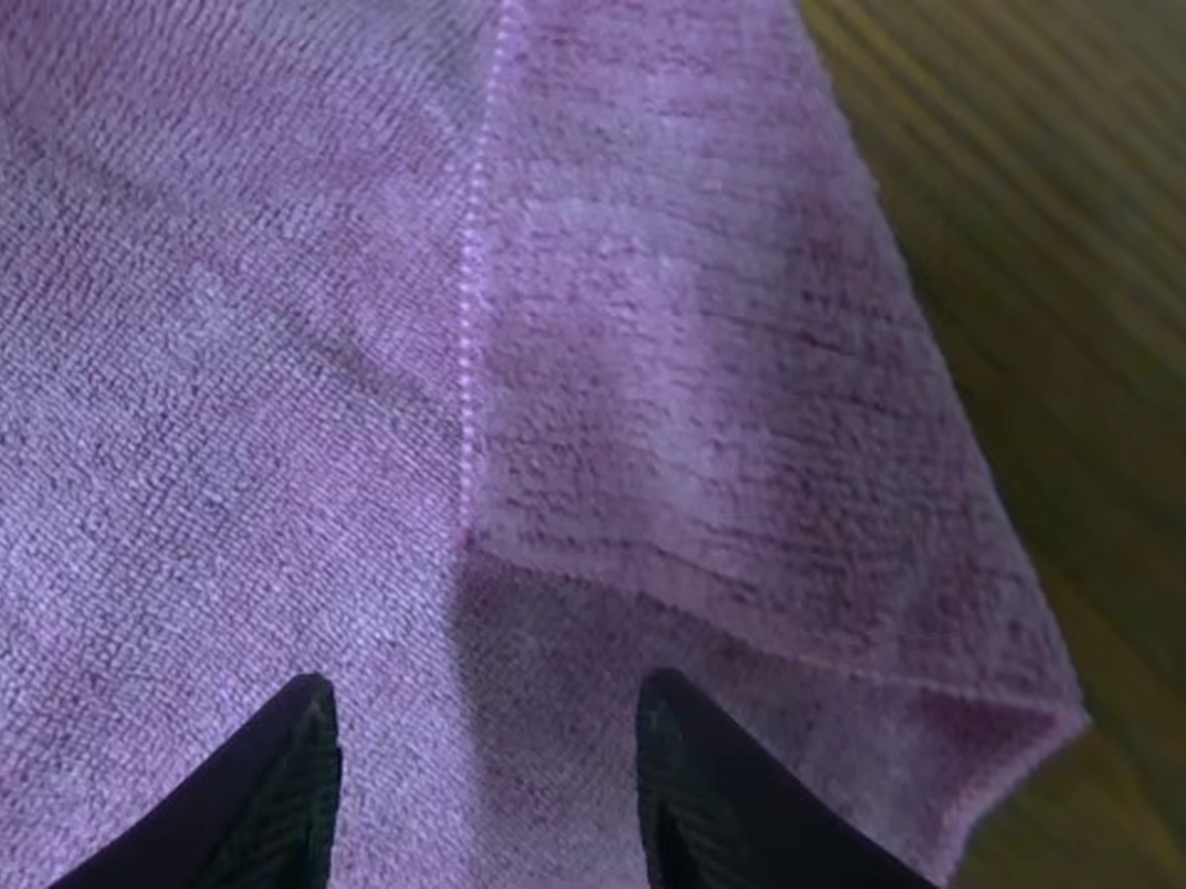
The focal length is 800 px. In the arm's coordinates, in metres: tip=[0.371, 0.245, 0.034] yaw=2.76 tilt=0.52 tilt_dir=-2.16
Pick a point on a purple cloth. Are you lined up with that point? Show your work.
Purple cloth: at (295, 334)
Going straight down, the gripper lands at: (447, 661)
Offset right in the image: about -0.027 m
Offset up in the image: about 0.056 m
Image right, in the arm's axes = (cos(yaw), sin(yaw)) = (cos(2.76), sin(2.76)) = (-0.928, 0.372)
Image up, in the arm's axes = (-sin(yaw), cos(yaw)) = (-0.372, -0.928)
Move = offset right * image right + offset up * image up = -0.027 * (-0.928, 0.372) + 0.056 * (-0.372, -0.928) = (0.004, -0.062) m
Goal = tip + move = (0.371, 0.245) + (0.004, -0.062) = (0.375, 0.183) m
Distance to move = sqrt(0.004^2 + (-0.062)^2) = 0.062 m
Lined up (within 0.02 m)? 0.062 >= 0.02, so no
